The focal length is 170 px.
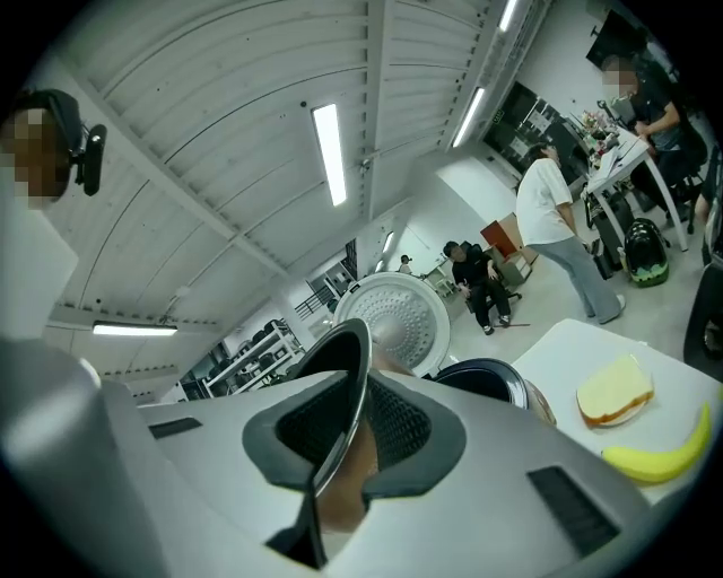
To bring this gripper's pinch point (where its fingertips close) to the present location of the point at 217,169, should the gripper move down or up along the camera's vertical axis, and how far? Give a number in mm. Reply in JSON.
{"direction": "up", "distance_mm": 1092}

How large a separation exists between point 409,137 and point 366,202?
1362mm

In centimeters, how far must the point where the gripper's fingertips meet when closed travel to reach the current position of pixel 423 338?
30.5

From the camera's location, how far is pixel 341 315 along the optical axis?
40.7 centimetres

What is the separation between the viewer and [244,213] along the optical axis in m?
1.70

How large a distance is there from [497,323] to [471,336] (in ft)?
1.39

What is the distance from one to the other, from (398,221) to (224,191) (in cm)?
398.3

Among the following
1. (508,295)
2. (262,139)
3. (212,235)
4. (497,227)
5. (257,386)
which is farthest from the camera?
(257,386)

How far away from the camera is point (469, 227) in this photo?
2788 millimetres

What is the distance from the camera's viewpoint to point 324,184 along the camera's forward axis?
7.091ft

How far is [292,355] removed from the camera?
247.0 centimetres

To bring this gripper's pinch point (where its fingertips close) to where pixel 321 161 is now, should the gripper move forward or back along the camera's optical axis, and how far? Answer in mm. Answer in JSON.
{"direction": "forward", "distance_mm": 1290}

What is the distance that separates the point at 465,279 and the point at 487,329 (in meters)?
0.70

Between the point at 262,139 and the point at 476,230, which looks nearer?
the point at 262,139

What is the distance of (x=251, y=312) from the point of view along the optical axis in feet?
10.43

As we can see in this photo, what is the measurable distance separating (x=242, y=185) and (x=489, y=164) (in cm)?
445.2

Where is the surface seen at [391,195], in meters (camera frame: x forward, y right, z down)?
(3.427, 0.760, -1.952)

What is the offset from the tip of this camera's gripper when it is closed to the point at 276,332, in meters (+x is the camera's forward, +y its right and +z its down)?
(2.419, -1.269, 0.696)

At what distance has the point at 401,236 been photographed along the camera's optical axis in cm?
472.0

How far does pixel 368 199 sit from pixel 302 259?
5.595 feet

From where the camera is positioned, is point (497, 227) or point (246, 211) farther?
point (497, 227)

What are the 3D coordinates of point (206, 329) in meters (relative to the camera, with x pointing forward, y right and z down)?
(2.616, -2.897, 0.843)

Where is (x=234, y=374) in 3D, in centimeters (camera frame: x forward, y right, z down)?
(272.8, -240.7, 175.5)

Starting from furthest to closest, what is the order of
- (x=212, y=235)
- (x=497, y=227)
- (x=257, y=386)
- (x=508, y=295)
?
(x=257, y=386) → (x=497, y=227) → (x=508, y=295) → (x=212, y=235)

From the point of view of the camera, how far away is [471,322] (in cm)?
238.7

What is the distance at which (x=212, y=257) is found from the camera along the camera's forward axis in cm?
181.7

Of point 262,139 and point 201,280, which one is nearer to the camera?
point 262,139
